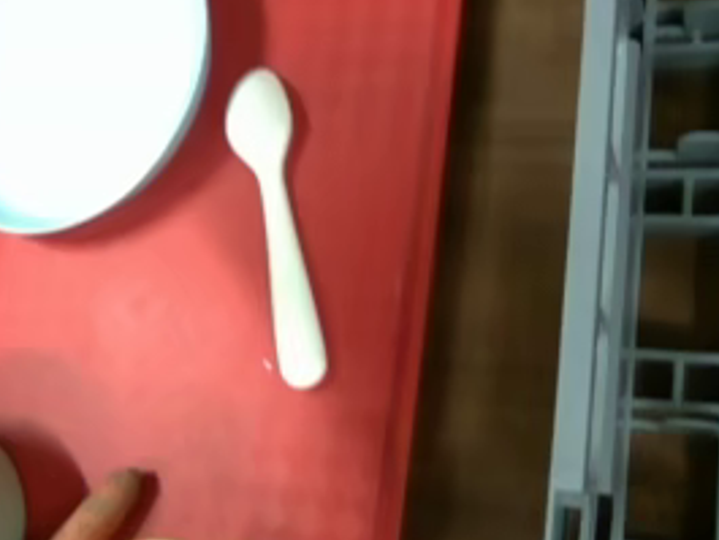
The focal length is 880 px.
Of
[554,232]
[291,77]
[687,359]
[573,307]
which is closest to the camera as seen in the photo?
[573,307]

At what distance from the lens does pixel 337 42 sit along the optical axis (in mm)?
424

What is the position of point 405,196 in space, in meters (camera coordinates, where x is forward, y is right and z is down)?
(0.393, 0.020, -0.032)

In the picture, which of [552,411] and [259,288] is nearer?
[552,411]

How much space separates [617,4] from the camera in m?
0.281

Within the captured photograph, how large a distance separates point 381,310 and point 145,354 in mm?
120

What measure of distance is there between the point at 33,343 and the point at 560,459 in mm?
298

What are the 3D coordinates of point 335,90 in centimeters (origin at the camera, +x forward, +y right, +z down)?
(41.9, -1.2, -8.4)

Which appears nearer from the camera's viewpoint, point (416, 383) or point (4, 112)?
point (416, 383)

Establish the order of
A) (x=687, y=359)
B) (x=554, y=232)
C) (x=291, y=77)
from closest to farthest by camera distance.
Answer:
(x=687, y=359) → (x=554, y=232) → (x=291, y=77)

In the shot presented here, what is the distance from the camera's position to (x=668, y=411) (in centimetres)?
32.7

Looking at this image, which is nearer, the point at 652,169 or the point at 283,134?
the point at 652,169

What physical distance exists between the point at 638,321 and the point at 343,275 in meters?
0.127

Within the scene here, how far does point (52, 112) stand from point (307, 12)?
0.487 ft

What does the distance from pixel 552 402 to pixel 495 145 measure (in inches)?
4.50

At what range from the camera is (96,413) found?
0.422m

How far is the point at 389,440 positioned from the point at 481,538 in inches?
2.14

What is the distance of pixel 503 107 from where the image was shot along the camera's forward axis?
39.1cm

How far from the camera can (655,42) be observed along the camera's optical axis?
354 mm

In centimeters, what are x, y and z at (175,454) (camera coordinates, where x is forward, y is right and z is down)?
(40.2, -8.6, 8.6)

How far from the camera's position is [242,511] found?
383 mm

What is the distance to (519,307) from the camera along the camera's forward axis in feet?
1.203

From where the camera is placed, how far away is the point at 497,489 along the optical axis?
1.152 ft
